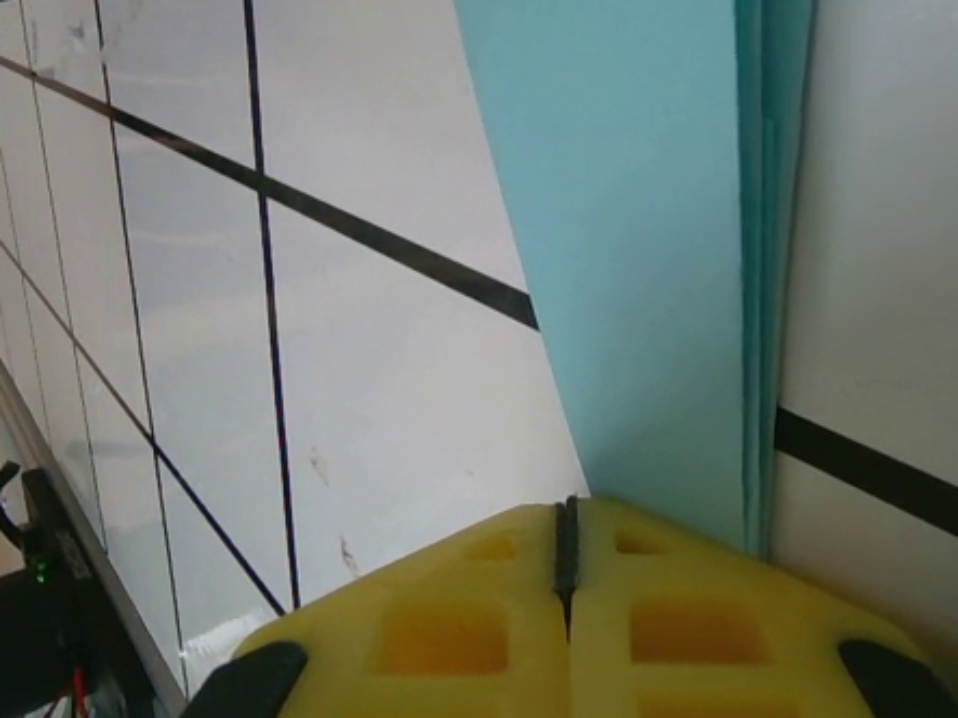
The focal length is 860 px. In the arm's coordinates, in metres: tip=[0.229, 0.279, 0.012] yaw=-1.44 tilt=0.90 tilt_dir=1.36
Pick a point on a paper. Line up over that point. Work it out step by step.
Paper: at (617, 98)
Spot straight below the gripper: (608, 532)
Error right in the picture ≈ 0.005 m
Error up in the picture ≈ 0.049 m
Picture right, in the arm's axes = (cos(yaw), sin(yaw)) = (cos(-1.44), sin(-1.44)) = (0.130, -0.991)
Picture up, in the arm's axes = (-sin(yaw), cos(yaw)) = (0.991, 0.130)
Move = error right · picture right + error up · picture up = 0.005 · (0.130, -0.991) + 0.049 · (0.991, 0.130) = (0.049, 0.001) m
New position = tip + move = (0.229, 0.279) + (0.049, 0.001) = (0.278, 0.280) m
Length of the move = √(0.049² + 0.001²) = 0.049 m
Lined up to begin with (within 0.02 m)? 0.049 ≥ 0.02, so no
